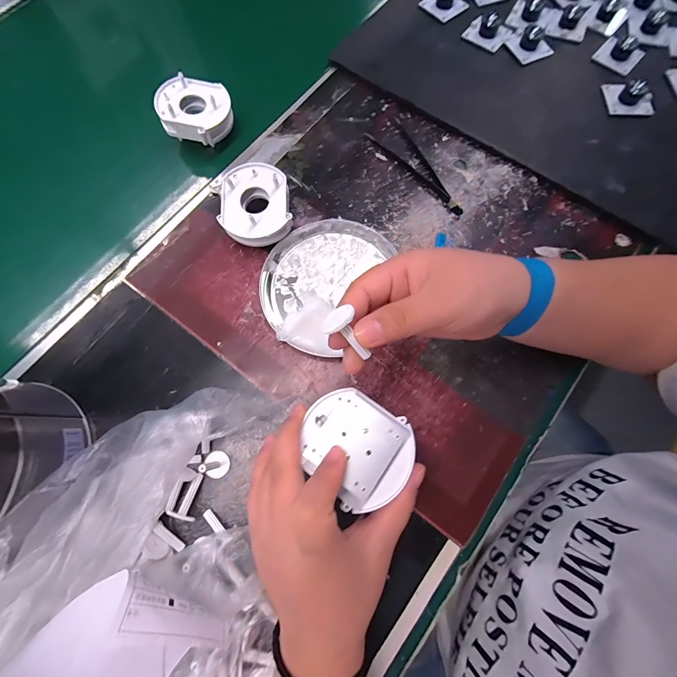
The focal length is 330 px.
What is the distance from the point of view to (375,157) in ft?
1.120

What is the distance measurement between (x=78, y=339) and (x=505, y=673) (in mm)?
401

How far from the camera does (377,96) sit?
0.365 metres

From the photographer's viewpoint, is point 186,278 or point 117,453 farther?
point 186,278

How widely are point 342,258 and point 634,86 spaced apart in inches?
13.85

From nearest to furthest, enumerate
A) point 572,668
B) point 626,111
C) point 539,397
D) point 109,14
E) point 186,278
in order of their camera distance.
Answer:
point 572,668 < point 539,397 < point 186,278 < point 626,111 < point 109,14

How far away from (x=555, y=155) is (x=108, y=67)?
703 millimetres

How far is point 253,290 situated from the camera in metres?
0.302

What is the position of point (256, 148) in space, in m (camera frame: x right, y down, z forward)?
(-0.087, -0.201, 0.346)

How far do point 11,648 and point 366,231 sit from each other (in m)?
0.348

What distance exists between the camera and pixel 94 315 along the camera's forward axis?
0.296 meters

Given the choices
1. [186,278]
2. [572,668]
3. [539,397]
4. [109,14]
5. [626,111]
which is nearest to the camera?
[572,668]

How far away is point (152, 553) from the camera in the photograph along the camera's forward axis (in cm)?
23.3

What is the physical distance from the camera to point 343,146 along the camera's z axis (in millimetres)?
346

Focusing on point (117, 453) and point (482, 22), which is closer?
point (117, 453)

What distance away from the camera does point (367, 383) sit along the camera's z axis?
0.913 ft

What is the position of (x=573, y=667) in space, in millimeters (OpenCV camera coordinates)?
(129, 181, 180)

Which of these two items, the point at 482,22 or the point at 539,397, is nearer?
the point at 539,397

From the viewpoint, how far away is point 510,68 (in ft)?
1.188

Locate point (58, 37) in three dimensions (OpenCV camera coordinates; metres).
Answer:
(-0.424, -0.456, 0.495)

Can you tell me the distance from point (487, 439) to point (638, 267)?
16.8cm

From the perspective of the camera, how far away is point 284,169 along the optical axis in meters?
0.335

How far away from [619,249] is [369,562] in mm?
349
